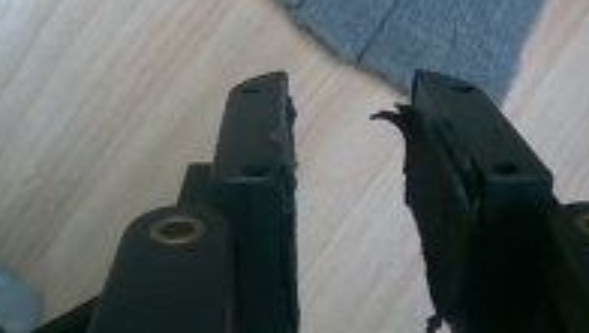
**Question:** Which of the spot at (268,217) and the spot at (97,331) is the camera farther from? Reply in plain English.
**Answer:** The spot at (268,217), by depth.

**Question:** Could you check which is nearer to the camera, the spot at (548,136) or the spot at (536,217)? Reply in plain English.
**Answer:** That's the spot at (536,217).

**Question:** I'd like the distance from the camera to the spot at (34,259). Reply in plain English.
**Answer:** Somewhere near 181 mm.

